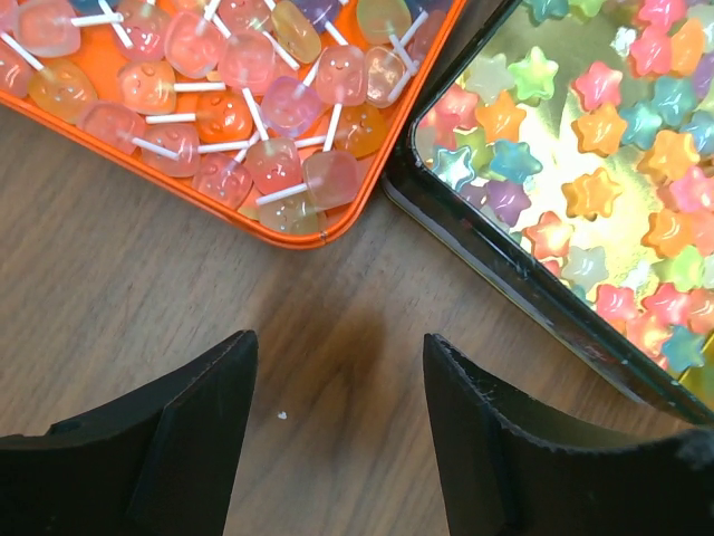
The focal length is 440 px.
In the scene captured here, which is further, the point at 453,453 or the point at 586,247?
the point at 586,247

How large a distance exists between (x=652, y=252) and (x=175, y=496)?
0.204 metres

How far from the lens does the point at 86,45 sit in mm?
165

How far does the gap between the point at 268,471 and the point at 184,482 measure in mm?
107

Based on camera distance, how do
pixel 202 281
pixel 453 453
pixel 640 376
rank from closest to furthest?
pixel 453 453, pixel 640 376, pixel 202 281

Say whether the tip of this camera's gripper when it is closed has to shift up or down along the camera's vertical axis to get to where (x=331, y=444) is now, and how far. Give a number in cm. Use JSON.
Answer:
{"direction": "down", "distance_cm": 5.0}

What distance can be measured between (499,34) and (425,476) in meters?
0.194

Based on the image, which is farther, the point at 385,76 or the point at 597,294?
the point at 597,294

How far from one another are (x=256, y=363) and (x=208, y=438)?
4.8cm

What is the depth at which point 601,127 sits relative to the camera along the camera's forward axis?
188 mm

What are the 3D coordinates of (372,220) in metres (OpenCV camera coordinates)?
(0.003, -0.022, 0.186)

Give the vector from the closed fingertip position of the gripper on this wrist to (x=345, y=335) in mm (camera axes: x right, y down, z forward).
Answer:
(0, 3, 38)

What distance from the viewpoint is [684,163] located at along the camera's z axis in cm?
19.0

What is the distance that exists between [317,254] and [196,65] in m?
0.086

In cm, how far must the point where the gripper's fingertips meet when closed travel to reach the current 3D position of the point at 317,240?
3.7

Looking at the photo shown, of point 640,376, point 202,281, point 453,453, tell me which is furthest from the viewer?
point 202,281

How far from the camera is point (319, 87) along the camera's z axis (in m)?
0.168

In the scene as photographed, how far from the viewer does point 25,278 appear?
0.169 m

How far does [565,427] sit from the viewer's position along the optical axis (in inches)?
2.89

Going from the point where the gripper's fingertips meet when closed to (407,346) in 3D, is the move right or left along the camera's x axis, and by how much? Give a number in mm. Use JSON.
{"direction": "right", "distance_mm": 27}

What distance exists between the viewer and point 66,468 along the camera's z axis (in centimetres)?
5.1

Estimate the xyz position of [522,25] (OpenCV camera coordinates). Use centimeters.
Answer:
(6.8, -10.5, 18.4)

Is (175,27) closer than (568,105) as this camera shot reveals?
Yes

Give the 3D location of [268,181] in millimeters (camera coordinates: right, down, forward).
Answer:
(-37, -35, 168)

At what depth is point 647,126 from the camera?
7.45 inches

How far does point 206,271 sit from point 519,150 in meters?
0.140

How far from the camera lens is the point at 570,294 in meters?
0.141
